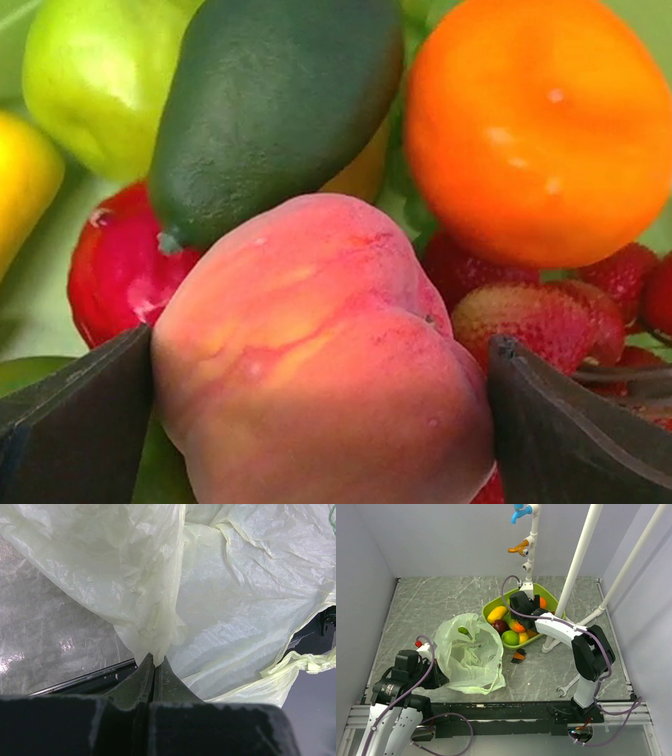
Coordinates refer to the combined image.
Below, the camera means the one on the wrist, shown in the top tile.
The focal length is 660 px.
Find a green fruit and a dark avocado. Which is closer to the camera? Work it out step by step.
Green fruit: at (88, 54), depth ≈ 19.6 cm
Dark avocado: at (275, 77), depth ≈ 16.1 cm
Compare the depths: 16.1 < 19.6
Answer: dark avocado
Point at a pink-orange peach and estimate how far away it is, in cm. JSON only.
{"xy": [320, 381], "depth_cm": 11.7}
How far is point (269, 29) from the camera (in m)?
0.163
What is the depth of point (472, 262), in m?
0.198
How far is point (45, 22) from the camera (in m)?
0.202
